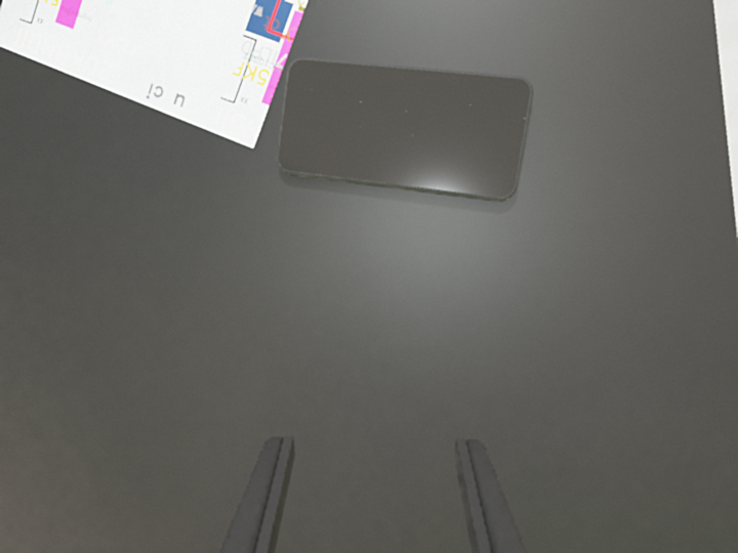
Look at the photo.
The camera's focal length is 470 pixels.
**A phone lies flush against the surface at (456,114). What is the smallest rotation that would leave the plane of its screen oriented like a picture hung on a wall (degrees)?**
90 degrees

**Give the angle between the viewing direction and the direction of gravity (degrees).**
10 degrees

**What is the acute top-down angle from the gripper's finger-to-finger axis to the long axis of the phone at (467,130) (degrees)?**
8 degrees

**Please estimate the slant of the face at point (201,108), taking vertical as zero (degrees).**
90 degrees

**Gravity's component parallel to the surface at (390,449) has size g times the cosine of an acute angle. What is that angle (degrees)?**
90 degrees

